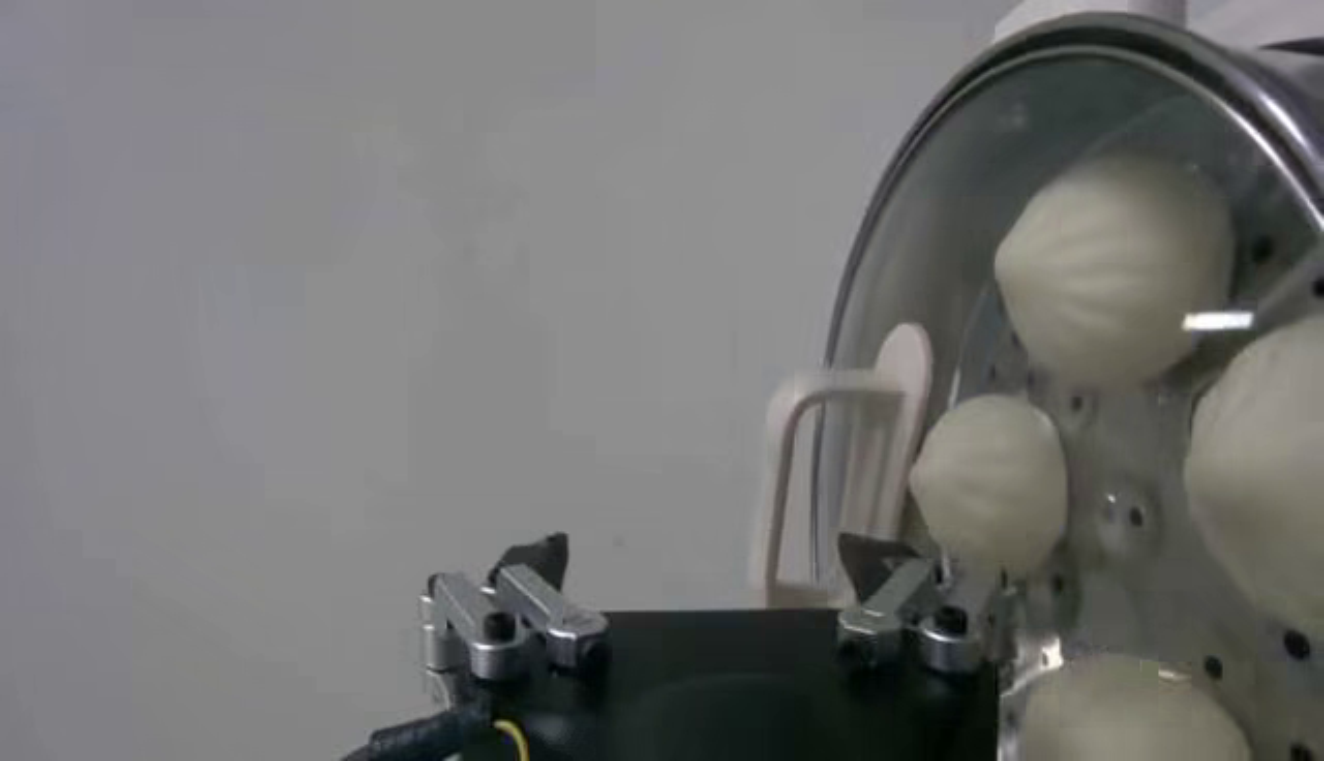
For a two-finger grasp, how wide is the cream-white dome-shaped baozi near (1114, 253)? Around 6.3 centimeters
